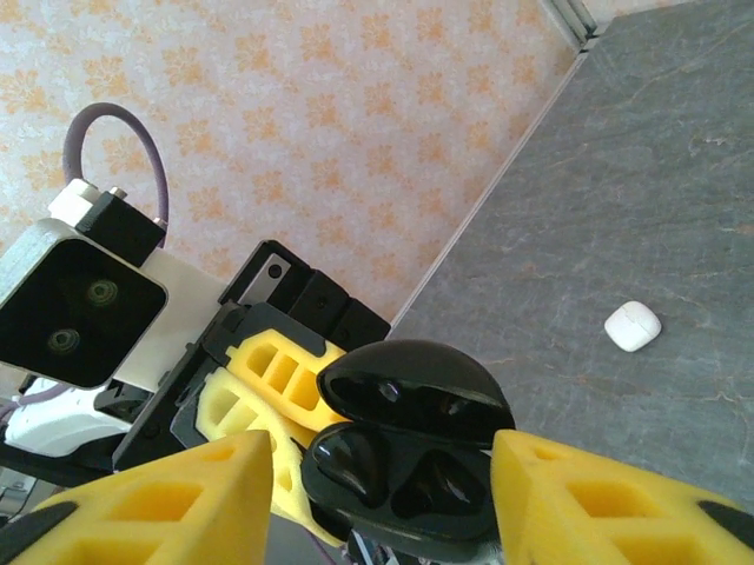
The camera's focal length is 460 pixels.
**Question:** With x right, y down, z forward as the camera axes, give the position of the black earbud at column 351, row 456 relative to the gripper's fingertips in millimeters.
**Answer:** (-7, 6, 13)

